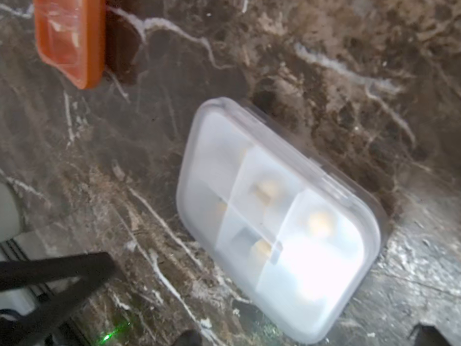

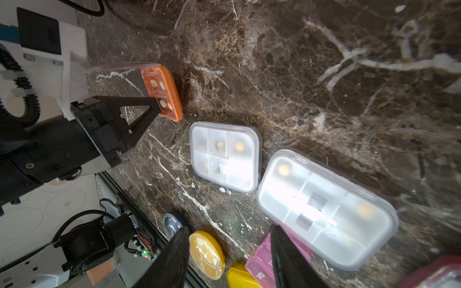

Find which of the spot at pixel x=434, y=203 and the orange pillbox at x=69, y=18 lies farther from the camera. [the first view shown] orange pillbox at x=69, y=18
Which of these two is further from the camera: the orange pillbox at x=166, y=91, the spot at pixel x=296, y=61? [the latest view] orange pillbox at x=166, y=91
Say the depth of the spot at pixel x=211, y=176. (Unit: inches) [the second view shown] 8.0
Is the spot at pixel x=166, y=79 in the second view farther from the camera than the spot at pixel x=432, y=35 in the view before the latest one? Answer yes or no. yes
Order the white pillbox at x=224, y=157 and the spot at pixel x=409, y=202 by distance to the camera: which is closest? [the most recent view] spot at pixel x=409, y=202
